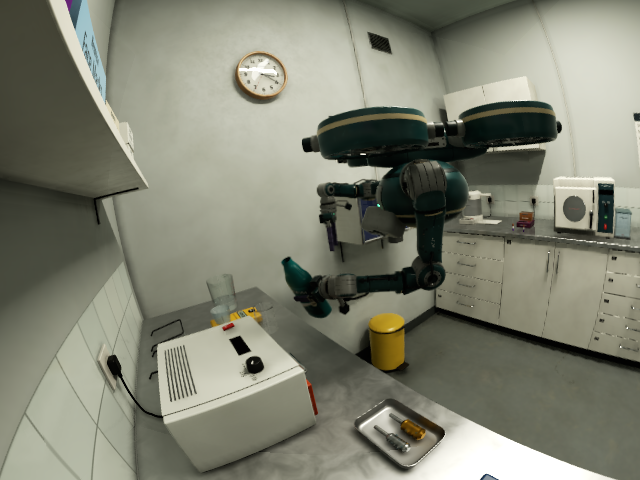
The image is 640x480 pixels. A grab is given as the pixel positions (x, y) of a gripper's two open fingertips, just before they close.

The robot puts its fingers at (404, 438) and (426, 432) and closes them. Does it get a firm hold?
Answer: Yes

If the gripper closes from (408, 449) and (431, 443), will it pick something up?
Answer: No

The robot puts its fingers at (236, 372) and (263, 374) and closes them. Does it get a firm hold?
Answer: No

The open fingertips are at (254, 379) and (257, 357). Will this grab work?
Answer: Yes

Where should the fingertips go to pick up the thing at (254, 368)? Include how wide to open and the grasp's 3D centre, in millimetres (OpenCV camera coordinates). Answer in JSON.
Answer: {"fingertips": [[242, 371], [269, 363]], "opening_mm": 52, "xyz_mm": [-116, 232, 450]}

